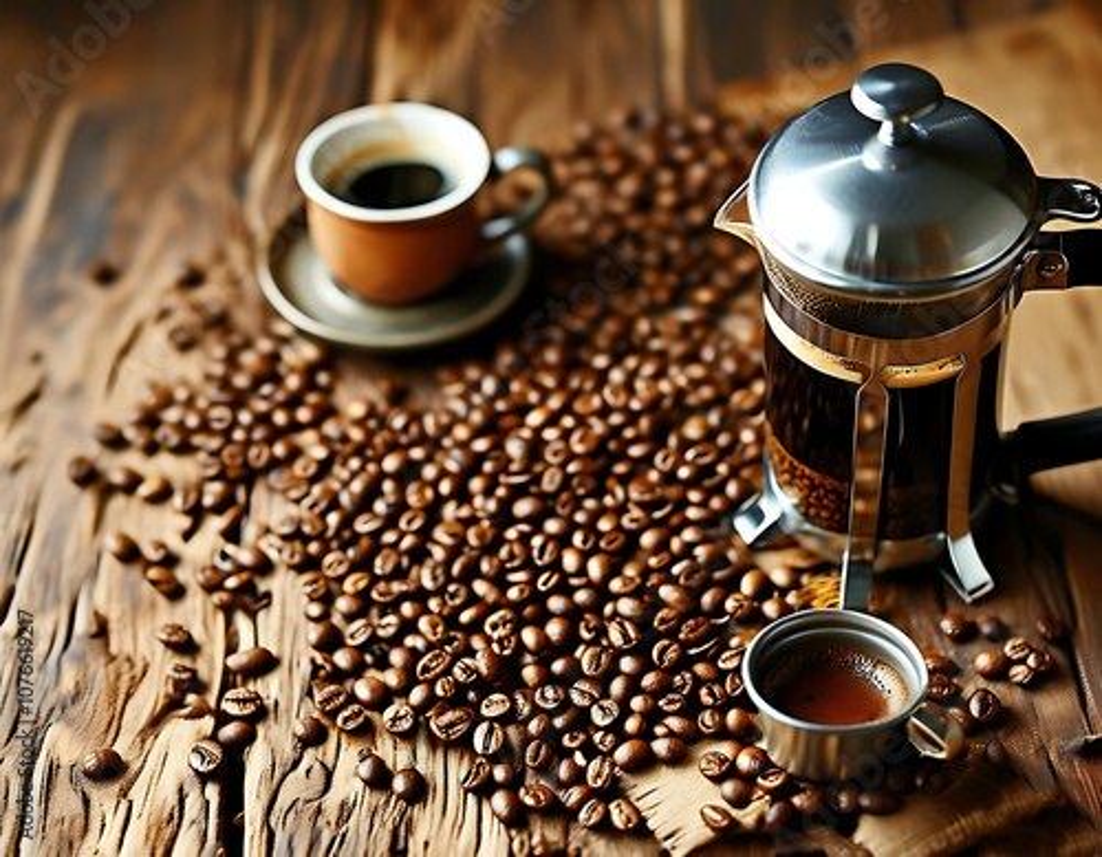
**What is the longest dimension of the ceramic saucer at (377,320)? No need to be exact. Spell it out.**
One hundred fifteen millimetres.

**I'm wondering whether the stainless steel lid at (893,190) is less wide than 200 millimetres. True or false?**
True.

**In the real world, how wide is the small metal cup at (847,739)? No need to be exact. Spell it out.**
Sixty-three millimetres.

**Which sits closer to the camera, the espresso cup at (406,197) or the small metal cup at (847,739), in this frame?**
The small metal cup.

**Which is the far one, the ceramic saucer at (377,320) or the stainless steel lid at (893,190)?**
The ceramic saucer.

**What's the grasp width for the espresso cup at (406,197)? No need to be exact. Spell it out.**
Eighty-seven millimetres.

